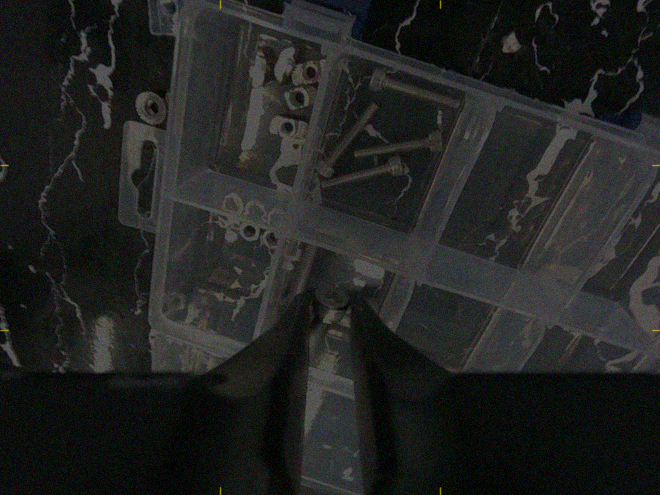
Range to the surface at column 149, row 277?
21.4 cm
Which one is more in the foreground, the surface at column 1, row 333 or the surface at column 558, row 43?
the surface at column 558, row 43
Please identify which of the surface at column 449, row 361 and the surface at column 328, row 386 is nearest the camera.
the surface at column 328, row 386
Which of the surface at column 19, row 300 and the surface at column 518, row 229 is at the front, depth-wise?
the surface at column 518, row 229
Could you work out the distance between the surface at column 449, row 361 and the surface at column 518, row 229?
7.8 cm
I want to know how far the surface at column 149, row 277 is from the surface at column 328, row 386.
11.2 cm
